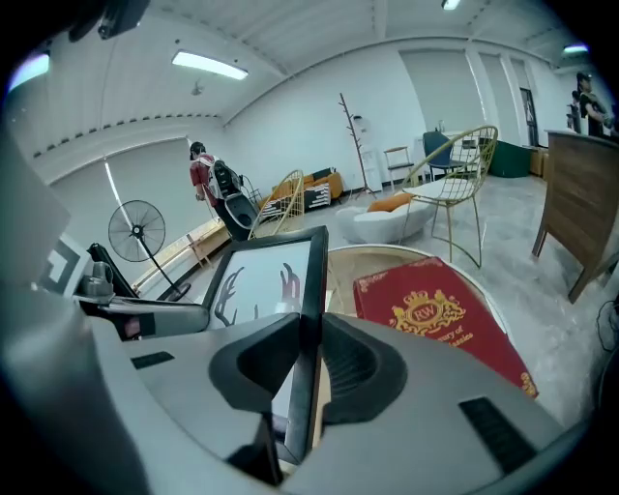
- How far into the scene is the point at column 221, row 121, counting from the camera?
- Approximately 2.815 meters.
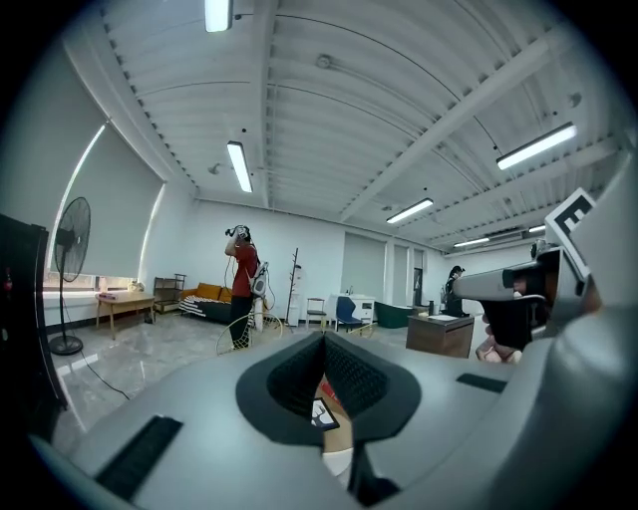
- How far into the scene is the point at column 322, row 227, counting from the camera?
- Approximately 4.035 meters.
